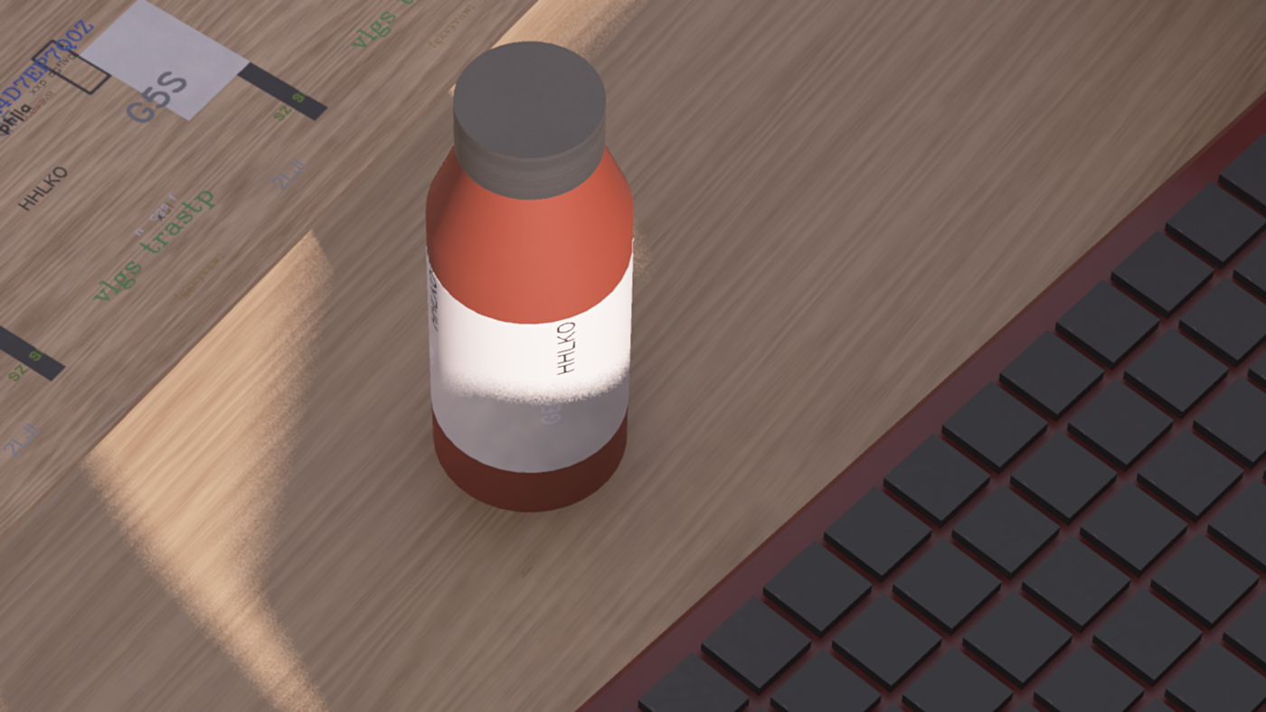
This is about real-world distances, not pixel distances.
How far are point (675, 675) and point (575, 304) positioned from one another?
79 millimetres

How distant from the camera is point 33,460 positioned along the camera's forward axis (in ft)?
6.152

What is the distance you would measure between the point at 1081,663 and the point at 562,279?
13.3 cm

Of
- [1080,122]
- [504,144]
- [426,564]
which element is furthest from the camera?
[1080,122]

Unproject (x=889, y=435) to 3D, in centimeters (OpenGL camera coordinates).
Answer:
(5.5, -1.7, -91.7)

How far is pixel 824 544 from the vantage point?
900 millimetres

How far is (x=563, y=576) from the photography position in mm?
910

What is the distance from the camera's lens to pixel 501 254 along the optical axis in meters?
0.854

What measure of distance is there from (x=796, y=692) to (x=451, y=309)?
0.105 metres

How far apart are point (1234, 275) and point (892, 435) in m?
0.088

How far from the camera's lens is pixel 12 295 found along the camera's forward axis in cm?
192.9

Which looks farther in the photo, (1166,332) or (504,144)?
(1166,332)

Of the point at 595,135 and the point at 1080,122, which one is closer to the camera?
the point at 595,135

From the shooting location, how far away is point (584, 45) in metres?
0.999

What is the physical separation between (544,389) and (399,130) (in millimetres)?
1114

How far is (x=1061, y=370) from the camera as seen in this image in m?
0.924

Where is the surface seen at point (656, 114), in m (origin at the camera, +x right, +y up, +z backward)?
(0.005, 0.055, -0.987)

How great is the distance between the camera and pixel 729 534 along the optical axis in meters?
0.918

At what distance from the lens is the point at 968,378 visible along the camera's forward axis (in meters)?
0.926

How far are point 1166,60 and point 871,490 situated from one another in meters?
0.154

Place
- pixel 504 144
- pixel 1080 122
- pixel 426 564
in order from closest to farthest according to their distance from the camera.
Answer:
pixel 504 144, pixel 426 564, pixel 1080 122

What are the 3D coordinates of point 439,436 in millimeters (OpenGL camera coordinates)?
(-41, -17, -919)

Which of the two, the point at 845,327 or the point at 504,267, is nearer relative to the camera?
the point at 504,267
